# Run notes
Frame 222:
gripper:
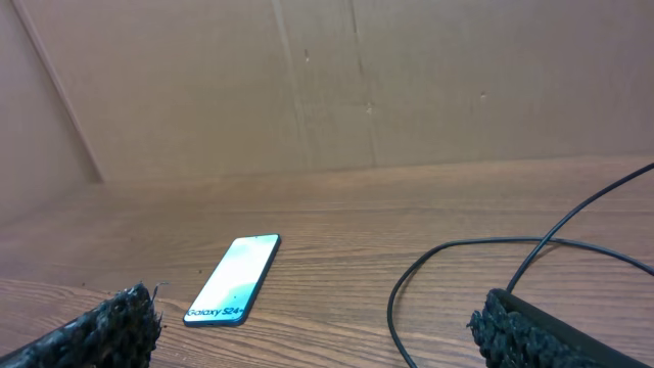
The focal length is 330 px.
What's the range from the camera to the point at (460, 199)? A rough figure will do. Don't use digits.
four hundred eighty millimetres
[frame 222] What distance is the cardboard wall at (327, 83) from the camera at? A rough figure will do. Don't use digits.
six hundred eighteen millimetres
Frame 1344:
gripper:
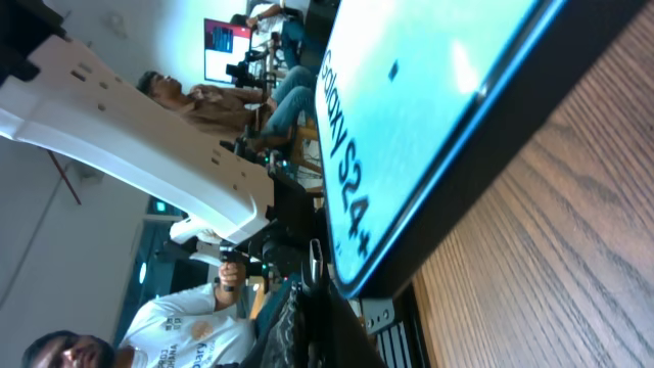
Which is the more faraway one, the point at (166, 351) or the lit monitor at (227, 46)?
the lit monitor at (227, 46)
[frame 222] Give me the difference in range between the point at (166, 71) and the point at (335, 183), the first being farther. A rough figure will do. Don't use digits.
one hundred nine millimetres
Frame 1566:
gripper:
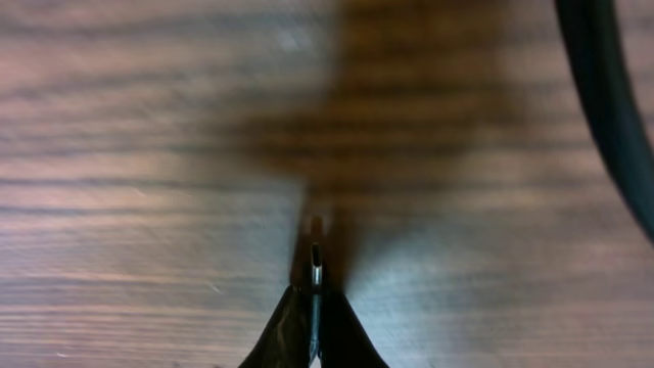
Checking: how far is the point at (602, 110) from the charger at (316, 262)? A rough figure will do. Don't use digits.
seventy-one millimetres
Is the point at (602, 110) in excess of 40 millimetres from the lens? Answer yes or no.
yes
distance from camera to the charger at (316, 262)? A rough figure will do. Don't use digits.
ninety millimetres
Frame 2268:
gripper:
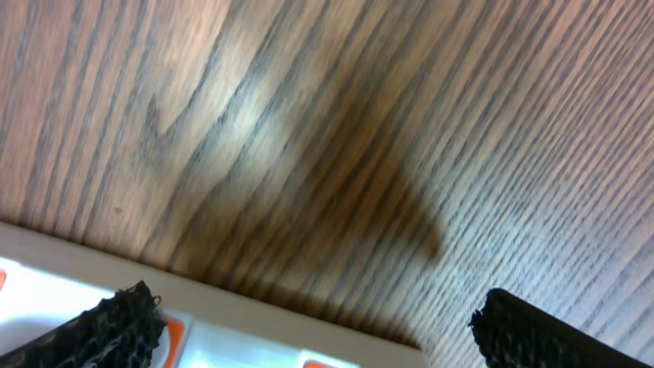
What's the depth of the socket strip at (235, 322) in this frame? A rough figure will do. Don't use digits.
one hundred three millimetres
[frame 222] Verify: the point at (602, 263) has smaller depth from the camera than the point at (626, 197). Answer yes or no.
yes
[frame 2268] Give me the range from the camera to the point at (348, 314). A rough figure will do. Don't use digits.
one hundred nineteen millimetres
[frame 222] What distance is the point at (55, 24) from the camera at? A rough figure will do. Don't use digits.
seven hundred eighty-seven millimetres
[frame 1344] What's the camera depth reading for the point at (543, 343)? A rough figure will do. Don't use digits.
one hundred ninety-one millimetres
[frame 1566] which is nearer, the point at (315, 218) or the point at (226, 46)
the point at (226, 46)
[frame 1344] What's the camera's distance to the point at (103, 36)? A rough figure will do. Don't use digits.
three thousand four hundred ninety-eight millimetres
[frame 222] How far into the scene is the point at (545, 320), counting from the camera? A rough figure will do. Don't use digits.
seventy-two millimetres
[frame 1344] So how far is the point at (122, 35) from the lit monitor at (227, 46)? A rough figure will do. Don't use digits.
one thousand three hundred forty-two millimetres
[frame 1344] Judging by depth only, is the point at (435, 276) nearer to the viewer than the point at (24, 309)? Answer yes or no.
yes
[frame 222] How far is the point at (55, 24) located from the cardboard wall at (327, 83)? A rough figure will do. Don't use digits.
six hundred ninety-eight millimetres
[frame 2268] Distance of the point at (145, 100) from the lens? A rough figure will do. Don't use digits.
one hundred two millimetres
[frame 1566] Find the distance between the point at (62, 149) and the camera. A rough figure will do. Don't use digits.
seventy-nine millimetres
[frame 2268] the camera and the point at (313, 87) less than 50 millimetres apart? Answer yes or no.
no
